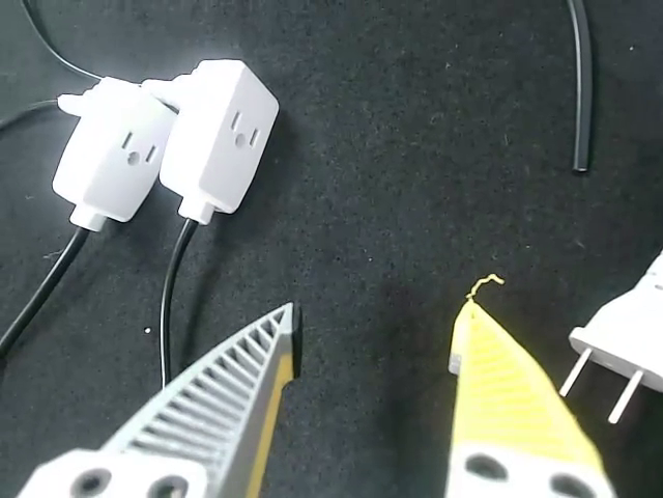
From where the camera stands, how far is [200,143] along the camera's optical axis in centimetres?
16.0

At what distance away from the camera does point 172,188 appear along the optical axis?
6.48 inches

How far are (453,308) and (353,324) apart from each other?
0.03 meters

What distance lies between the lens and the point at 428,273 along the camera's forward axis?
6.12 inches

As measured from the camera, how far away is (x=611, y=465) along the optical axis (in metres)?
0.13

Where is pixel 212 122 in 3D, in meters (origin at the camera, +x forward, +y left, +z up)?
(0.161, 0.037, 0.041)

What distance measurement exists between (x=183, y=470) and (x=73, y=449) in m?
0.13

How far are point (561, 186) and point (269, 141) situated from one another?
0.11 metres

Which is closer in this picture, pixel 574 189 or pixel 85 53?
pixel 574 189

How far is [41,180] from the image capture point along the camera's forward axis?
21.5cm

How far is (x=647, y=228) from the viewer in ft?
0.47

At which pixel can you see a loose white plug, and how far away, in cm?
(622, 343), 12.5 cm

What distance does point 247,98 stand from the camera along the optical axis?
0.17 m

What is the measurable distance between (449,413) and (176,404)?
0.09 metres

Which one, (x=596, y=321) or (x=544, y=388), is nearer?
(x=544, y=388)

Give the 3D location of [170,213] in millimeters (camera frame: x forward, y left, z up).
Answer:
(191, 61, 12)

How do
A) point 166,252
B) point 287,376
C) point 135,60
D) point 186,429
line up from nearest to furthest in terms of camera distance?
point 186,429 → point 287,376 → point 166,252 → point 135,60

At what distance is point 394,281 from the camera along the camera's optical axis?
0.16m
